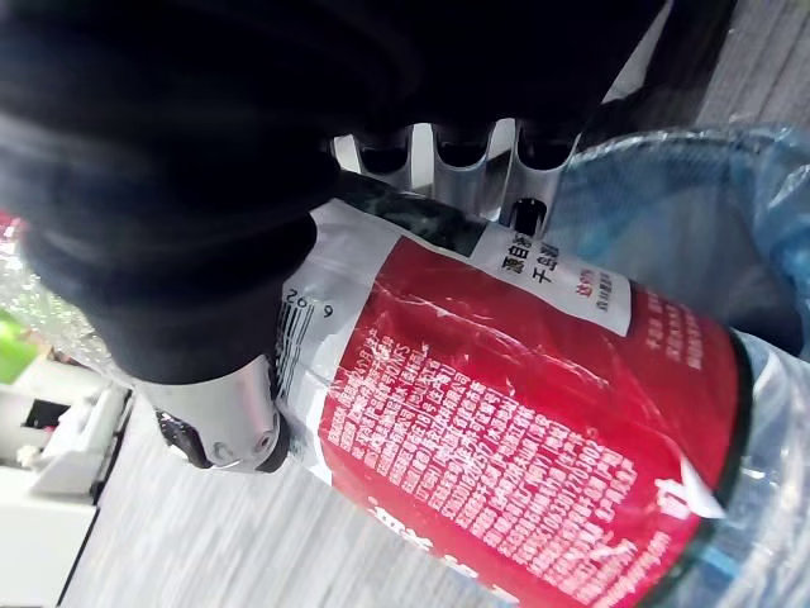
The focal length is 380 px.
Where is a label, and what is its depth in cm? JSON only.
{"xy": [541, 440], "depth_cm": 6.1}
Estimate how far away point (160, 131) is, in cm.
4.6
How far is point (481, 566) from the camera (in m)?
0.07
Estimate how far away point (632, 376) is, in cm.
6.1
